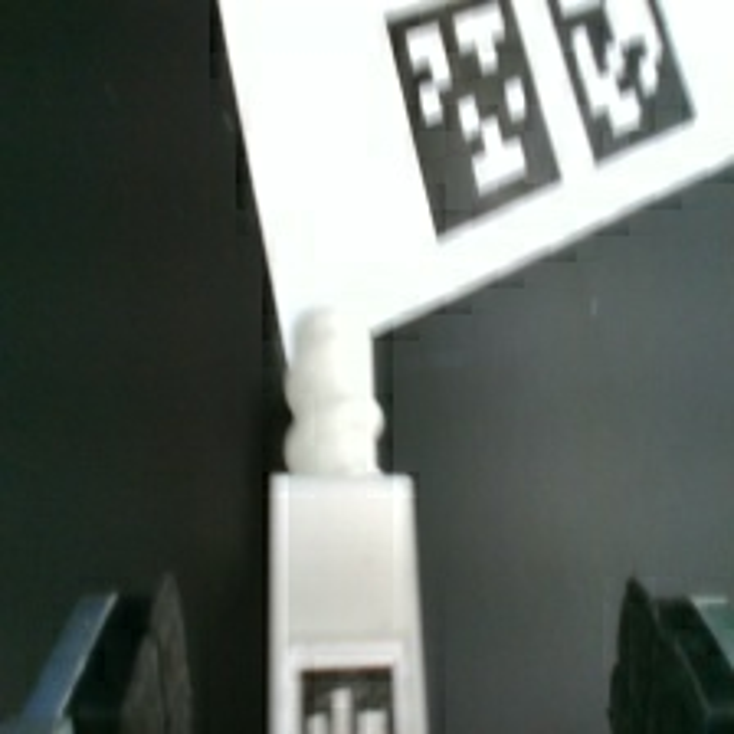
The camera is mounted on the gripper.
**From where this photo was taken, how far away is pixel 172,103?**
Around 15.7 cm.

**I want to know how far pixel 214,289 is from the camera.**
Around 14.7 cm.

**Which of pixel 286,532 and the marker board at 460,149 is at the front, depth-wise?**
Pixel 286,532.

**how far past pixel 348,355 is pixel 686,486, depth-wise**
Around 3.9 cm.

